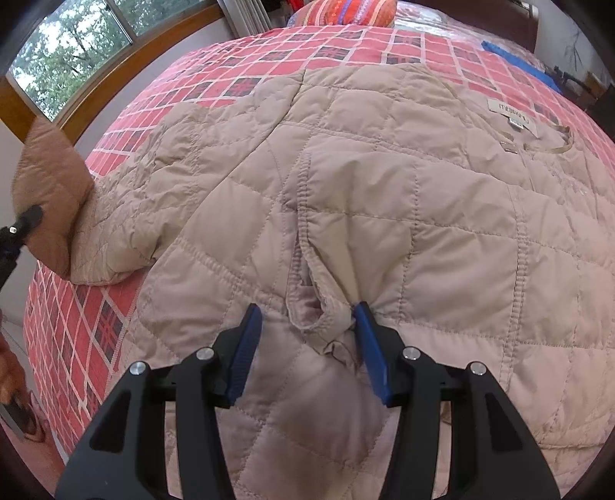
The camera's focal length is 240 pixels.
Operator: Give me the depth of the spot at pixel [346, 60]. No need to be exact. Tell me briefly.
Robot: Depth: 215 mm.
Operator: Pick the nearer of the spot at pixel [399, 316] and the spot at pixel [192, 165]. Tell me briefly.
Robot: That would be the spot at pixel [399, 316].
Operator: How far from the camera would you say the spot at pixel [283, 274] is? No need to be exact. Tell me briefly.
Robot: Roughly 123 mm.
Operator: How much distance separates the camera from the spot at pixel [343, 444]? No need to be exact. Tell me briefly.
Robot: 84 mm, roughly.
